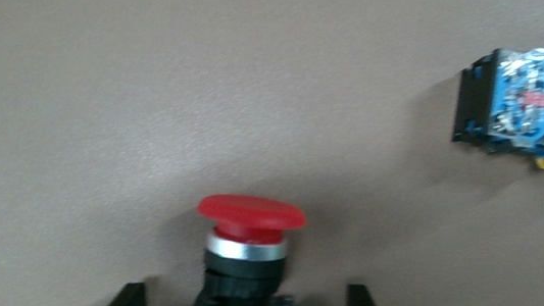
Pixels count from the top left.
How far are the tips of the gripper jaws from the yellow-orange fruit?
Not in frame
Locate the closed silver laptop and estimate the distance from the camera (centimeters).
Closed silver laptop not found
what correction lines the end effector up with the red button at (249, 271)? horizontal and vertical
Right: 0.3 cm, up: 2.5 cm
